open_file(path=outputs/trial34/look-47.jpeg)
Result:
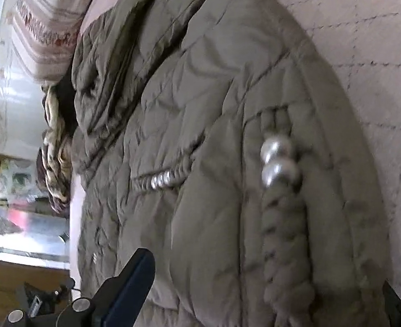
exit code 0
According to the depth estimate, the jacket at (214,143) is 14.3 cm from the camera.
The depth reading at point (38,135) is 128.4 cm.
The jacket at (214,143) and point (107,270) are 21.8 cm apart.
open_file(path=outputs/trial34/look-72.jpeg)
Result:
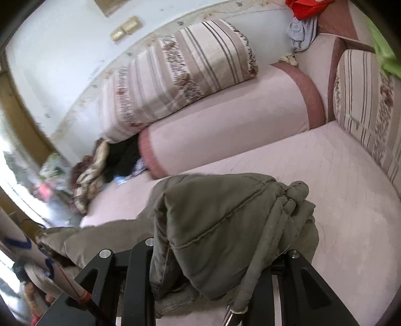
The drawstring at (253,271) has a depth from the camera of 5.4 cm.
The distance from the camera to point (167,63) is 47.7 cm.
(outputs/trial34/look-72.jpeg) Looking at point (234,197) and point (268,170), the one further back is point (268,170).
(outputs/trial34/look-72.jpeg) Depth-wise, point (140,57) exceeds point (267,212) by 46.1 cm.
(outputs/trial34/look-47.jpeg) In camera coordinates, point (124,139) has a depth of 33.6 cm.
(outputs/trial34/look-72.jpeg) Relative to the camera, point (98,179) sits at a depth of 79.9 cm.
